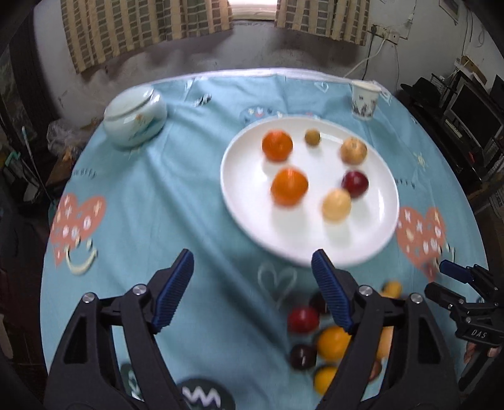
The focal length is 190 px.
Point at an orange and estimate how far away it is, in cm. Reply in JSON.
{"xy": [289, 187], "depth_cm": 21.3}
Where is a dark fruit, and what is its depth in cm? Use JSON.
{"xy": [356, 183], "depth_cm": 22.5}
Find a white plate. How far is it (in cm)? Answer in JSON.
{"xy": [294, 232], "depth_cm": 22.1}
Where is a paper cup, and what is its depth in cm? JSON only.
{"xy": [364, 93], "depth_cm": 31.2}
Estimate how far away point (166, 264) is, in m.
0.202
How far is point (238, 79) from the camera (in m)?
0.436
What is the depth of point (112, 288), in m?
0.177
